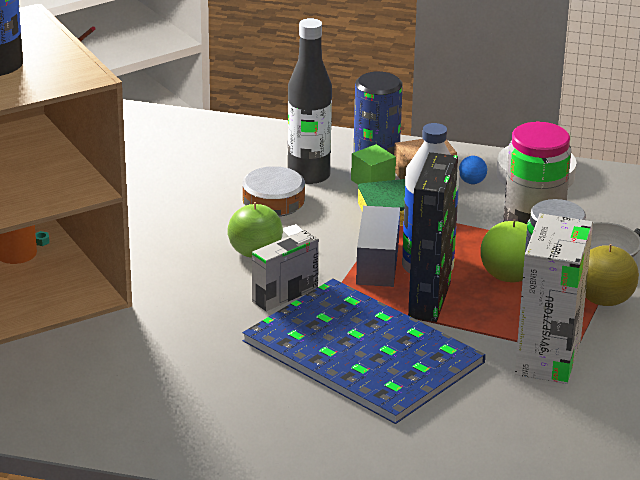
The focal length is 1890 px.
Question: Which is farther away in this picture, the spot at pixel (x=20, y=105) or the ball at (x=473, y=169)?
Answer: the ball at (x=473, y=169)

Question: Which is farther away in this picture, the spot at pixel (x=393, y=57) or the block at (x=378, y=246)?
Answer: the spot at pixel (x=393, y=57)

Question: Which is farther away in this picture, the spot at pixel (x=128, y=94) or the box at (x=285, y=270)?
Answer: the spot at pixel (x=128, y=94)

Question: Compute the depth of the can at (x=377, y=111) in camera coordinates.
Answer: 262 cm

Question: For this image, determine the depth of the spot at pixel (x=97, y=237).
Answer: 239 cm

